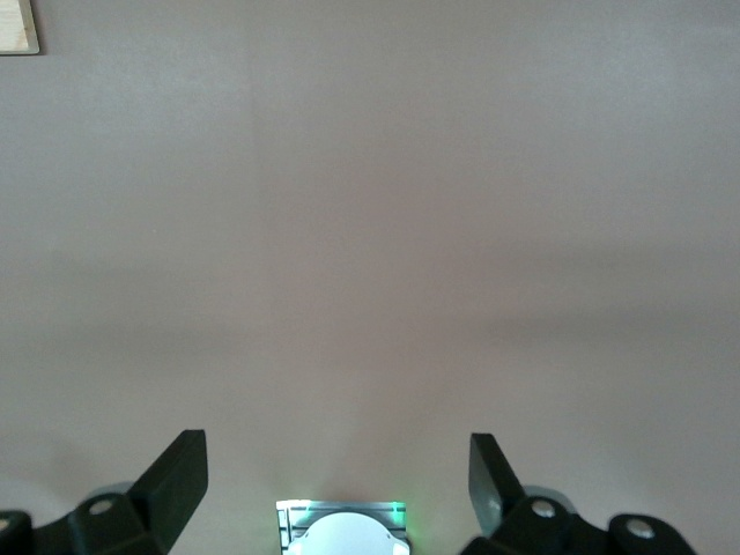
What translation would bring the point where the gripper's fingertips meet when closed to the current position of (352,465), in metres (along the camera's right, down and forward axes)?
(-0.020, 0.217, 0.499)

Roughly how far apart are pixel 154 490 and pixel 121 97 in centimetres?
54.2

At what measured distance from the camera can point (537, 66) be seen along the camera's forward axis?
1.631ft

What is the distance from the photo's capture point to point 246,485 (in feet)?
2.228

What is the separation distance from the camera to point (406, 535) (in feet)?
2.292

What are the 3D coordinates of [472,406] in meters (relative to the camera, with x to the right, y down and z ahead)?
(0.139, 0.178, 0.626)

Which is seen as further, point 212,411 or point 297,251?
point 212,411

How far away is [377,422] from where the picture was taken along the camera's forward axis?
639 mm

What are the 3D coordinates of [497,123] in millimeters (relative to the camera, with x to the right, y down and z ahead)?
(144, -181, 516)

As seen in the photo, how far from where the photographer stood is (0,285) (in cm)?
59.4

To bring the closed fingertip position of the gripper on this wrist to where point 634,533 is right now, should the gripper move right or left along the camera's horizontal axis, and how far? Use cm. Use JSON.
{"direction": "right", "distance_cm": 6.6}

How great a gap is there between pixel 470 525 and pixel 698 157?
23.54 inches

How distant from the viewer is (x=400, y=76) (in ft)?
1.656

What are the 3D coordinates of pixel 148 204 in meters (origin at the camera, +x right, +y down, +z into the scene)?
(-0.280, -0.094, 0.556)

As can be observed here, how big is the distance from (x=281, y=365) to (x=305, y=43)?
40.5 centimetres

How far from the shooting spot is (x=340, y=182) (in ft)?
1.775

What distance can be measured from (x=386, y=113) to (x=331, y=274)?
20.7 cm

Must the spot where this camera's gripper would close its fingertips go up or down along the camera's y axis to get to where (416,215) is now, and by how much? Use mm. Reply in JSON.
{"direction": "up", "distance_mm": 138}

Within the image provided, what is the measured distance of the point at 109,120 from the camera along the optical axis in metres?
0.528

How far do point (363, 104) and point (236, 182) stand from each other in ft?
0.587

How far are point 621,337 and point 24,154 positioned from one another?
0.791 m

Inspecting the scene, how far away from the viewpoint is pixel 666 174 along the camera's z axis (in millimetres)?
526

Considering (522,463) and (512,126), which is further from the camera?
(522,463)

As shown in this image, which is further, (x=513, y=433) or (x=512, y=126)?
(x=513, y=433)

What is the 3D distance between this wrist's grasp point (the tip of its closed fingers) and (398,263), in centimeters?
41.5
